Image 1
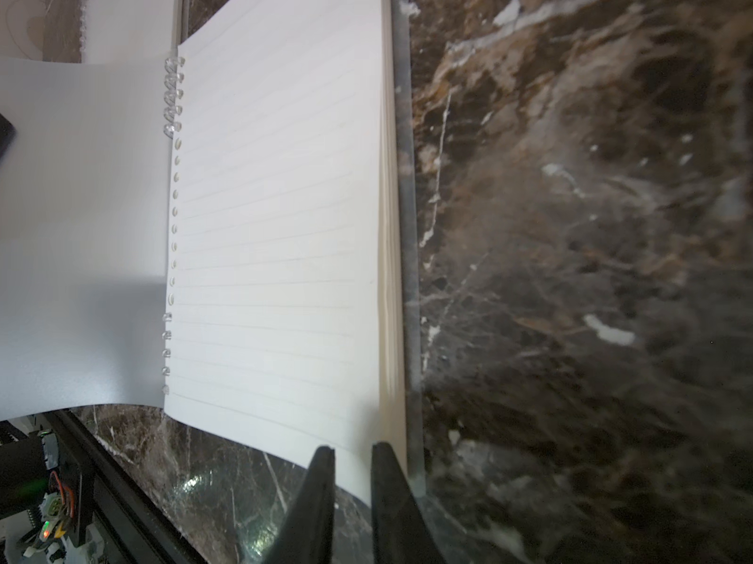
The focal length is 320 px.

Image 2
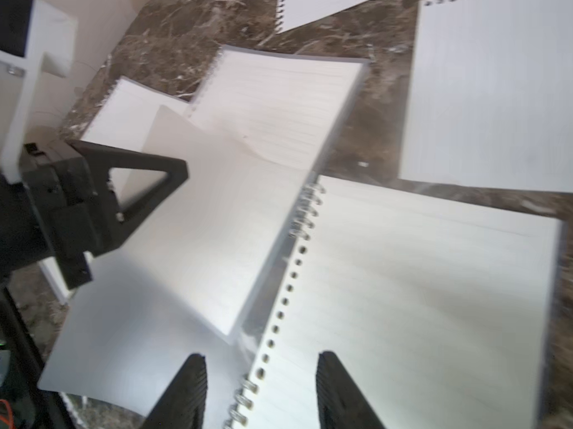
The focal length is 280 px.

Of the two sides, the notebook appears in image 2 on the right.
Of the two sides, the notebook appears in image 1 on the left.
